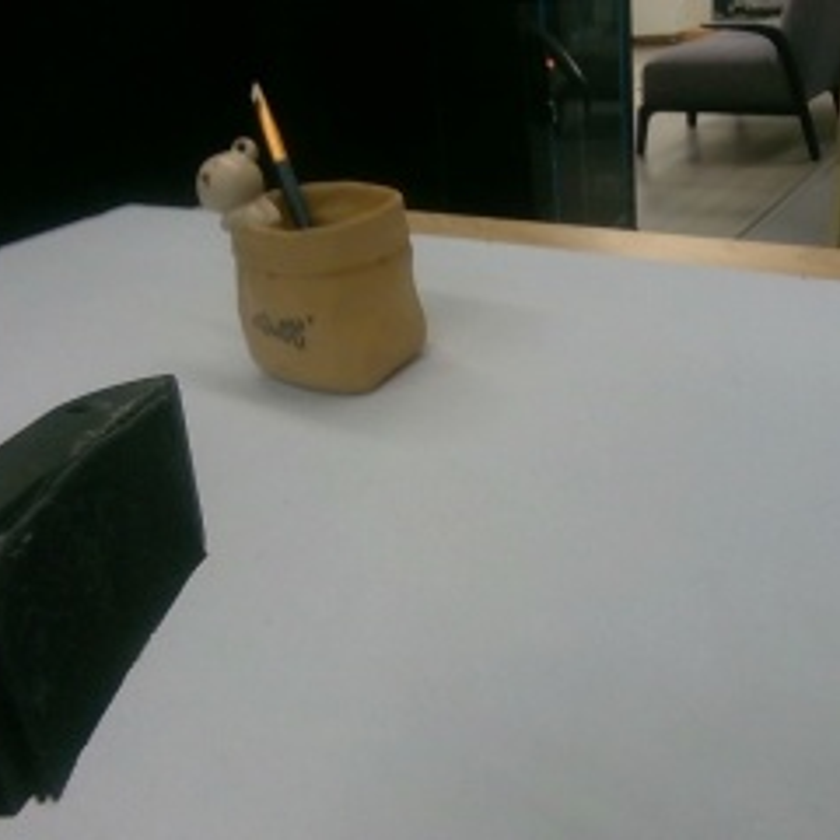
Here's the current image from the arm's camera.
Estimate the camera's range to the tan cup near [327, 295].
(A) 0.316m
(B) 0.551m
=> (A) 0.316m
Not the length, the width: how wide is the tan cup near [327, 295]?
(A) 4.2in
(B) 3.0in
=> (B) 3.0in
